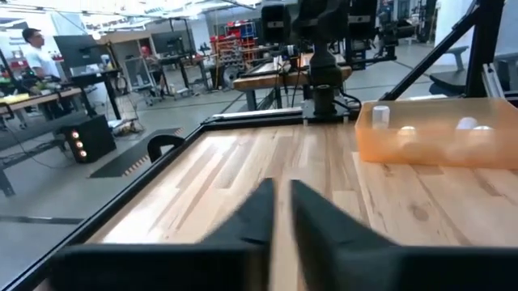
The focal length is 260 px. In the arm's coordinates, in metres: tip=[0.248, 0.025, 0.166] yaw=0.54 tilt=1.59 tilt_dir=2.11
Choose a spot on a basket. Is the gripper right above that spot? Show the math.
Basket: pixel (438, 149)
Spot straight below the gripper: below the image
Error right in the image ≈ 0.264 m
Error up in the image ≈ 0.307 m
Image right, in the arm's axes = (cos(yaw), sin(yaw)) = (cos(0.54), sin(0.54)) = (0.858, 0.514)
Image up, in the arm's axes = (-sin(yaw), cos(yaw)) = (-0.514, 0.858)
Move = error right · image right + error up · image up = 0.264 · (0.858, 0.514) + 0.307 · (-0.514, 0.858) = (0.069, 0.399) m
Target = tip + move = (0.248, 0.025) + (0.069, 0.399) = (0.317, 0.424) m
Length of the move = √(0.069² + 0.399²) = 0.405 m
Lined up (within 0.02 m)? 0.405 ≥ 0.02, so no
